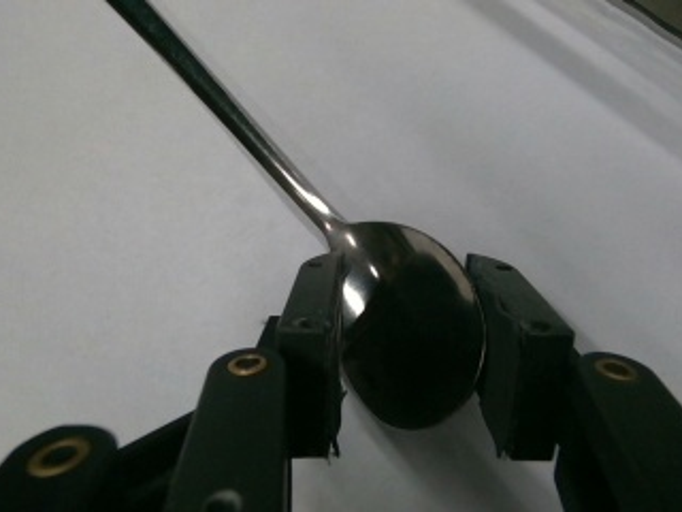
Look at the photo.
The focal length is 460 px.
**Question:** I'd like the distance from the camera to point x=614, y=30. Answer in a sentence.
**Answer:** It's about 132 millimeters away.

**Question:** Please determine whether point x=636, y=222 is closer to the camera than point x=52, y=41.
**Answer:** Yep.

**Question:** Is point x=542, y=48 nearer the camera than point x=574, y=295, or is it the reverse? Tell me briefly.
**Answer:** Point x=574, y=295, I think.

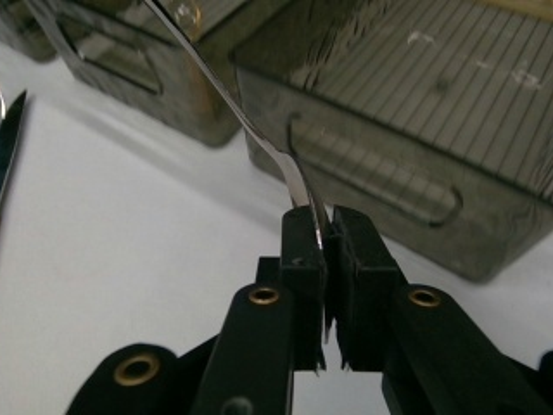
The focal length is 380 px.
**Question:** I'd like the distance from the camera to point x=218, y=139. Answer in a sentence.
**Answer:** It's about 239 millimeters away.

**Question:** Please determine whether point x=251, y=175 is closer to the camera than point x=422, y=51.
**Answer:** Yep.

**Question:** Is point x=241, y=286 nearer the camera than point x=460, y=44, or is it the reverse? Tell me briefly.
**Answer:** Point x=241, y=286, I think.

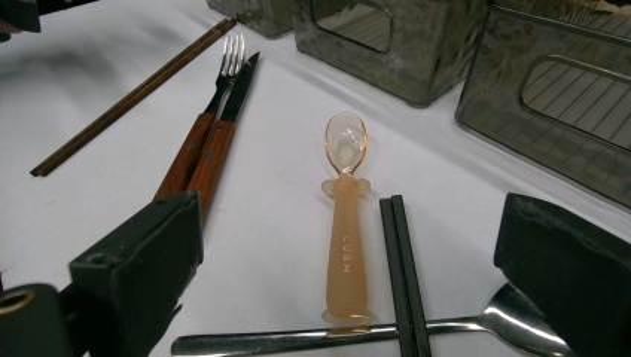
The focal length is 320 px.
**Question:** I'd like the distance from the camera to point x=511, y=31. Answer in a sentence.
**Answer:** It's about 164 millimeters away.

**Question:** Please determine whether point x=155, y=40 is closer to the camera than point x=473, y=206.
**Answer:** Nope.

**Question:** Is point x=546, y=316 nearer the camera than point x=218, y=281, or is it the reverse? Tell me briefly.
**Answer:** Point x=546, y=316, I think.

